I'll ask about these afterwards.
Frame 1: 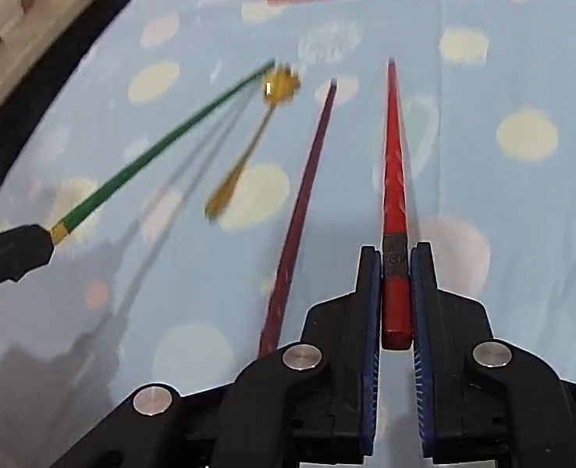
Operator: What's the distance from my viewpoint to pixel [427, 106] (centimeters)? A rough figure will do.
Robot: 27 centimetres
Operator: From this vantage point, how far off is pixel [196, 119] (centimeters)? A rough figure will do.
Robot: 34 centimetres
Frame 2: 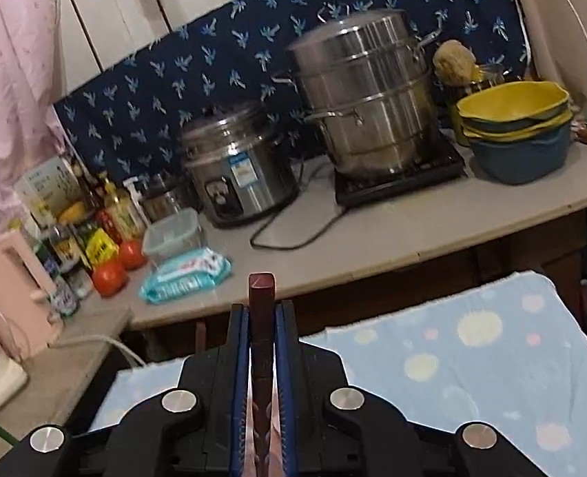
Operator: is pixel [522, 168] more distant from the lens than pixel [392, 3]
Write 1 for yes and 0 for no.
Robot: 0
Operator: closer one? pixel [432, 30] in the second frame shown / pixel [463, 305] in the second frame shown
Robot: pixel [463, 305] in the second frame shown
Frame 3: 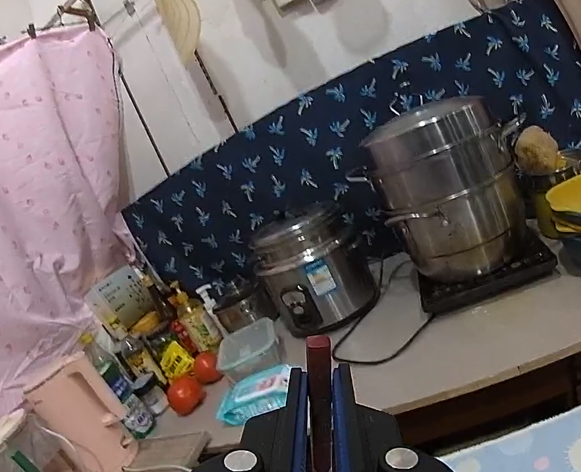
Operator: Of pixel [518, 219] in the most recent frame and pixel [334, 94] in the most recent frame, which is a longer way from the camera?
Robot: pixel [334, 94] in the most recent frame
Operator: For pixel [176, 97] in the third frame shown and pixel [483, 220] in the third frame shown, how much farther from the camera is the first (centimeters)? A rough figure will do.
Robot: 57 centimetres
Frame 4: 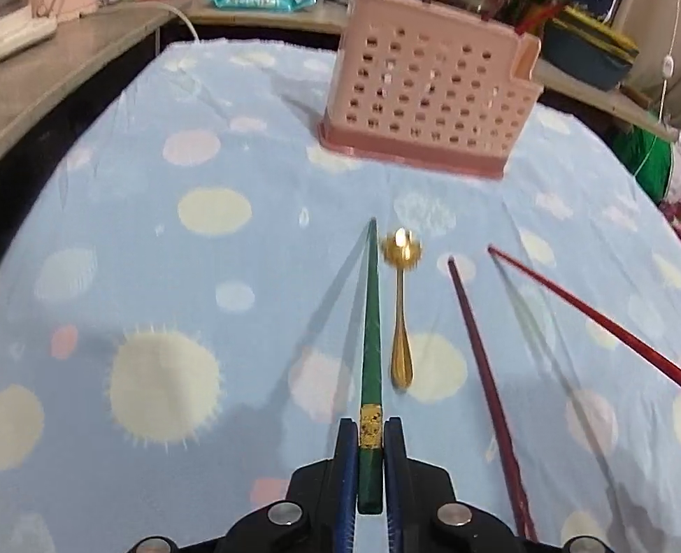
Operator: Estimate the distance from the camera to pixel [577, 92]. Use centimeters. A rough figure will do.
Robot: 72 centimetres
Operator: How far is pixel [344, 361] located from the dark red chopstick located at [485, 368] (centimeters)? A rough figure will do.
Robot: 9 centimetres
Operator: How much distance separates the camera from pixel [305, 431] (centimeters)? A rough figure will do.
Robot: 20 centimetres
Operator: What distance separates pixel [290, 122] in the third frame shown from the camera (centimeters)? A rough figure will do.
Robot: 107 centimetres
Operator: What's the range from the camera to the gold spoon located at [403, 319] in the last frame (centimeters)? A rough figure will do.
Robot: 26 centimetres
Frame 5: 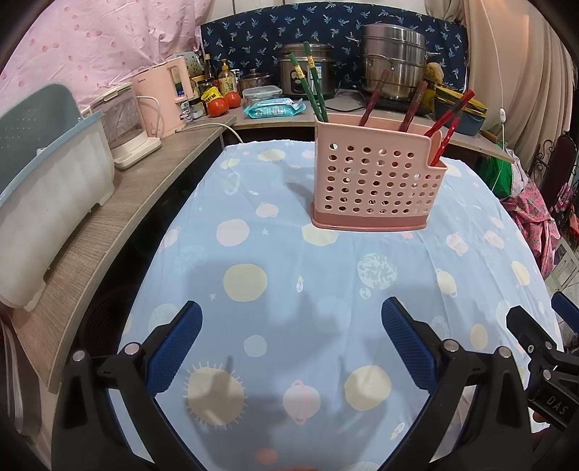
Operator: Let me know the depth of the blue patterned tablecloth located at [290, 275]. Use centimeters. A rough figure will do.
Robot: 26 centimetres
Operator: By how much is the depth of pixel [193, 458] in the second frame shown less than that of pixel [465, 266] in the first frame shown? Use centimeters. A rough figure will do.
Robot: 14 centimetres
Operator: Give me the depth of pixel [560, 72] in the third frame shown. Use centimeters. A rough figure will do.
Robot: 78 centimetres
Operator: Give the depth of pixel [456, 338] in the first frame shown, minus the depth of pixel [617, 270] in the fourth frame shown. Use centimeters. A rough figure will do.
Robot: -26 centimetres
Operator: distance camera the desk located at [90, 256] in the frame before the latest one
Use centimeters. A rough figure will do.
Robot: 25 centimetres
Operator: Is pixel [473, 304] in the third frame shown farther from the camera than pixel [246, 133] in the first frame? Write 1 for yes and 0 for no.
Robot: 1
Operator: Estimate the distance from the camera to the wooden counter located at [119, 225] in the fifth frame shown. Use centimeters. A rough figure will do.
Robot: 28 centimetres
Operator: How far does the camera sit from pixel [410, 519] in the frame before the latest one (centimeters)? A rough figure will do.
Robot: 7 centimetres
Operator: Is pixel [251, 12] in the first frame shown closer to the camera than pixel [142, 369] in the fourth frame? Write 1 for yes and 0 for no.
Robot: 0
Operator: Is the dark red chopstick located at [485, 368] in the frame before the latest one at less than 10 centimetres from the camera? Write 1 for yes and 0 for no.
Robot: 0
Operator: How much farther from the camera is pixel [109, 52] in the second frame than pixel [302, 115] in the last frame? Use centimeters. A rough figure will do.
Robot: 57 centimetres
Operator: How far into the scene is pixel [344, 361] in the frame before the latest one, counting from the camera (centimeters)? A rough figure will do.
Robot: 23 centimetres
